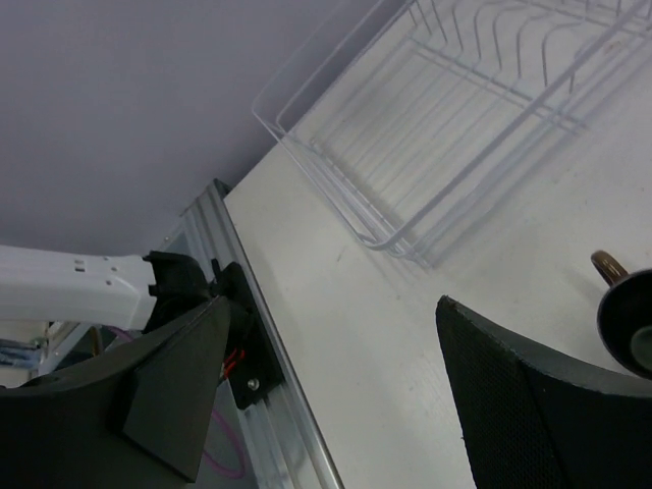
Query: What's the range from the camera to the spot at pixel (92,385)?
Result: roughly 7.2 centimetres
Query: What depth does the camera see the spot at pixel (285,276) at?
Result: roughly 51.9 centimetres
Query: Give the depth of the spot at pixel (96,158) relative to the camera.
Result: roughly 58.1 centimetres
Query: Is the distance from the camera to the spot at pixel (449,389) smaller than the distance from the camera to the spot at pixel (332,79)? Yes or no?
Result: yes
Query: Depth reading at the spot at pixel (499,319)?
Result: roughly 35.1 centimetres
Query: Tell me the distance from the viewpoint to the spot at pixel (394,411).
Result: roughly 37.2 centimetres
